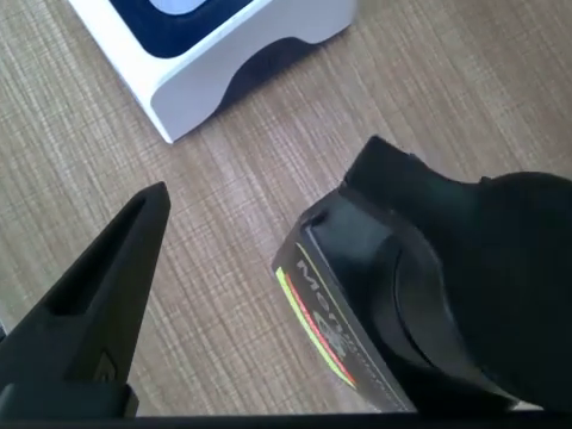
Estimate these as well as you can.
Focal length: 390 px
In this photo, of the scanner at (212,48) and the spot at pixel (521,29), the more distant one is the spot at pixel (521,29).
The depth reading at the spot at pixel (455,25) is 0.195 m.
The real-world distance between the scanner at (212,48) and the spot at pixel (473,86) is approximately 0.130 m.
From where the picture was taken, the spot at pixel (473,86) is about 0.192 m away.
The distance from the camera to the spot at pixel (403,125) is 0.189 m.
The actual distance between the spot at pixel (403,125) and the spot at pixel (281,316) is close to 0.108 m.
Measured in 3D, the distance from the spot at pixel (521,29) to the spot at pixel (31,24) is 0.244 m.
